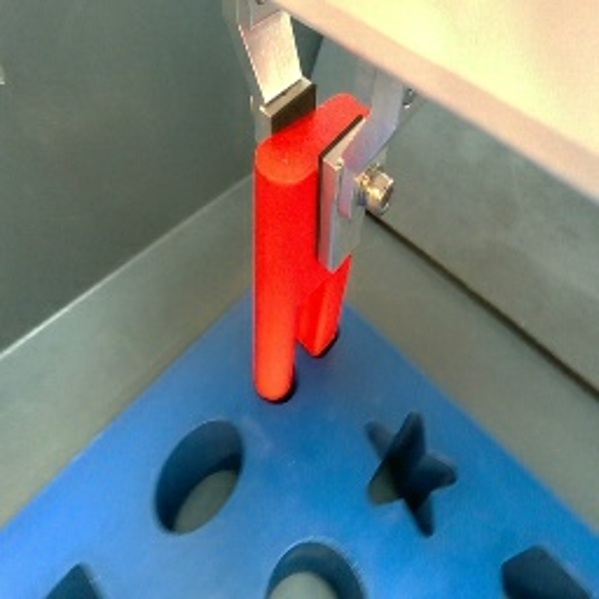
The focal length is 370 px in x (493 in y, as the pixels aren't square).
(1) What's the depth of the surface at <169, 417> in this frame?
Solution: 17.7 cm.
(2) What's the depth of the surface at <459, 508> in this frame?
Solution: 16.7 cm.
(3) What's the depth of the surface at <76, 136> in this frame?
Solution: 23.9 cm.
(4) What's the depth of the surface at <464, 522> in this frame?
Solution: 16.4 cm.
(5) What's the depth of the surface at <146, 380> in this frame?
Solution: 24.0 cm.
